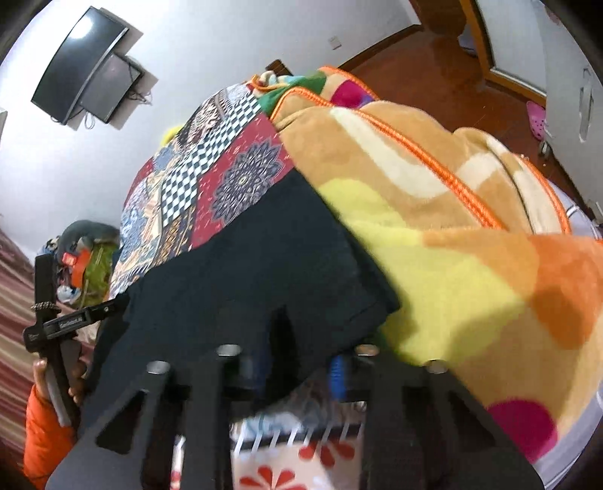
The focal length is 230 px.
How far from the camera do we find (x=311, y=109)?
250 millimetres

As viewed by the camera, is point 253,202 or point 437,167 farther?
point 253,202

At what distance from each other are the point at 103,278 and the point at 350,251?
1771 millimetres

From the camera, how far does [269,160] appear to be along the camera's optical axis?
0.866 feet

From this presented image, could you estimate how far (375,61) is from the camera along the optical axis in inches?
47.15

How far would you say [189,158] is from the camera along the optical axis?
41.0 cm

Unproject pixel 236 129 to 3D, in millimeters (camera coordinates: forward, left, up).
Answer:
(343, 96, 202)

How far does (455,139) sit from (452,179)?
5.4 centimetres

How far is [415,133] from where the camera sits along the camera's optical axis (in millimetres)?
168

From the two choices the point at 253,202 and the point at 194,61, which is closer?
the point at 253,202

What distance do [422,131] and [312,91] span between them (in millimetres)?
168

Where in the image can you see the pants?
(264, 264)

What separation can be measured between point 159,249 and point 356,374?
36.8cm

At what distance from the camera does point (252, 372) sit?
7.5cm

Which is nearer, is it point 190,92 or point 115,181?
point 190,92

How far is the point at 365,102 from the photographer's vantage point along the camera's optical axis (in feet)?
0.808

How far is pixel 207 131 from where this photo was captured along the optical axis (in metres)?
0.429

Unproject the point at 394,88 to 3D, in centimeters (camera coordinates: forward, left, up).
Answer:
(99.4, -56.4, 92.0)

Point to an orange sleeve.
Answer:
(45, 434)
